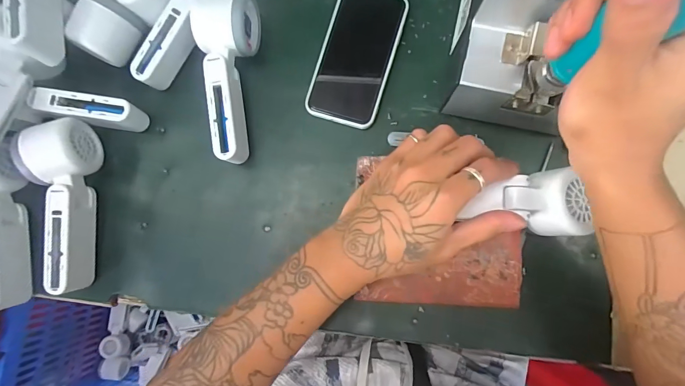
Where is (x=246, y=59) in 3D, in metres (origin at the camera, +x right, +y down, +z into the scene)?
(-0.100, -0.139, 0.382)

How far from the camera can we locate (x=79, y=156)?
1.151ft

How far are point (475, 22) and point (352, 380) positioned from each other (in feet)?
1.402

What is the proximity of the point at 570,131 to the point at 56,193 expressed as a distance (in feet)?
1.376

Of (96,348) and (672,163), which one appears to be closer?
(672,163)

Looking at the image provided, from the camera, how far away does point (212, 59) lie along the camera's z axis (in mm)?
347

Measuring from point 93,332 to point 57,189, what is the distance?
79.3 cm

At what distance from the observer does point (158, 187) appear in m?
0.382

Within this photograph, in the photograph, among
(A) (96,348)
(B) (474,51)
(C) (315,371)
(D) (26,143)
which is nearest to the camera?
(B) (474,51)

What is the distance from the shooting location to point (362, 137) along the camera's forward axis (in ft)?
1.230

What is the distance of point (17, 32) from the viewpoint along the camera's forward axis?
1.028 ft

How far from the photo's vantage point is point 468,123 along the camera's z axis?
37.2 centimetres

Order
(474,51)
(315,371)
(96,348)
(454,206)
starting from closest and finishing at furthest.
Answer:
1. (454,206)
2. (474,51)
3. (315,371)
4. (96,348)

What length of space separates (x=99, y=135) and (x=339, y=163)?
250mm

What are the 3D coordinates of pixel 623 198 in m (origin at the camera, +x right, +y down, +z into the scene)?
(0.170, 0.003, 0.222)

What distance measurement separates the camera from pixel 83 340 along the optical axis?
91.3 centimetres

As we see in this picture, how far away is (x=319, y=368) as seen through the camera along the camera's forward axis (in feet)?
1.575

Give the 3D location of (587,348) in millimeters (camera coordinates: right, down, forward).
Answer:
(232, 146, 346)

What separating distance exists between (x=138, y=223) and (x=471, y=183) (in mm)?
323

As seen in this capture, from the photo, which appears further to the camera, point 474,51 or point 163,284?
point 163,284

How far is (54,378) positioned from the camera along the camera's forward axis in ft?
2.747

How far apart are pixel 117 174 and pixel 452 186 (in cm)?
34.7

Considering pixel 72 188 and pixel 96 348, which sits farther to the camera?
pixel 96 348
